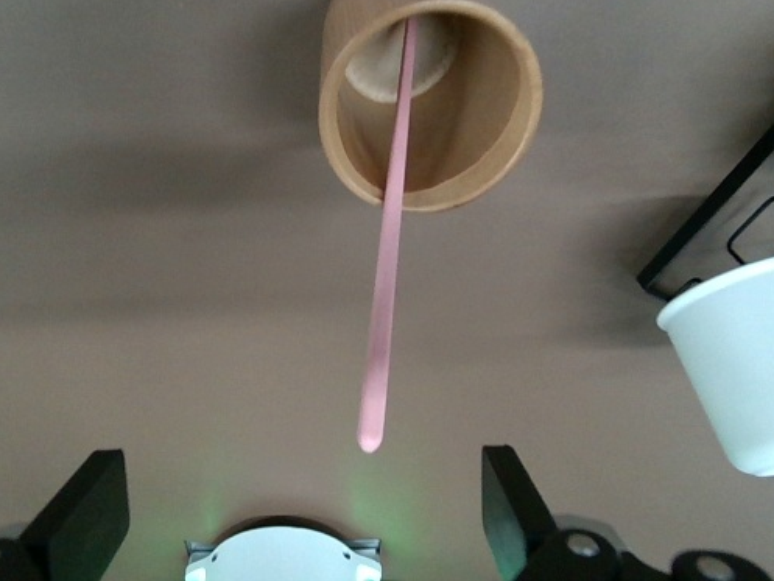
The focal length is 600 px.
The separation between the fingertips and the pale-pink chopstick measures six centimetres.
